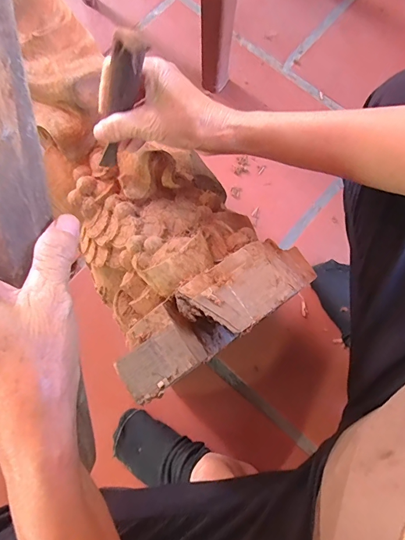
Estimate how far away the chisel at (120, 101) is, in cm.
35.4
